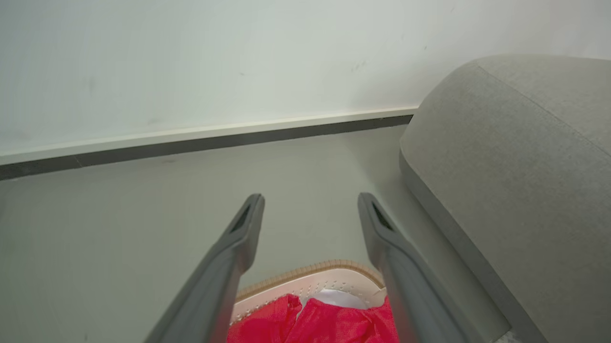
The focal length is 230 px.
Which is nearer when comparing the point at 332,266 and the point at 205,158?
the point at 332,266

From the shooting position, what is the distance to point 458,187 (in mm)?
413

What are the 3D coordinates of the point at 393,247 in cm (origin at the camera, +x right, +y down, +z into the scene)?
(2.8, 2.1, 7.4)

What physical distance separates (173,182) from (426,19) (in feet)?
2.357

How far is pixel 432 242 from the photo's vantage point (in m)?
0.516

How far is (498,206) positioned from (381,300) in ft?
0.794

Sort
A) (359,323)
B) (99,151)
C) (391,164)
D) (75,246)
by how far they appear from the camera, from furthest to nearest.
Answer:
(391,164) → (99,151) → (75,246) → (359,323)

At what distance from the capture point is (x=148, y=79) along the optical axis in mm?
442

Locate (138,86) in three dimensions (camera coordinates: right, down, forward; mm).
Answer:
(-330, -188, 444)

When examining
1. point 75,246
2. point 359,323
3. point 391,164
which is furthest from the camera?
point 391,164

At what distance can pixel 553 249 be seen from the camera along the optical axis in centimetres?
29.5

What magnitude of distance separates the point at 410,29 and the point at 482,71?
252 mm

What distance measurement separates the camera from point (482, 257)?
40.1cm

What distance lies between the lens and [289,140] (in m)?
0.680

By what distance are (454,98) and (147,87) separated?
1.915 ft

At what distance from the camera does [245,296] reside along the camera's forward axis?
0.271 meters

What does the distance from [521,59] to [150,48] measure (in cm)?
64.7

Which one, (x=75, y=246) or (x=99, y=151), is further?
(x=99, y=151)

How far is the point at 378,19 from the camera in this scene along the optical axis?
506 millimetres

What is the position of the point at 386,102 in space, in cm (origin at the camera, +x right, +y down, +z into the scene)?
(24.8, -24.5, 71.2)

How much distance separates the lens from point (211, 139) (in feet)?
1.949

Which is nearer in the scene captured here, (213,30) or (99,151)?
(213,30)

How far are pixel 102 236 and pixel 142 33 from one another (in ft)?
1.251
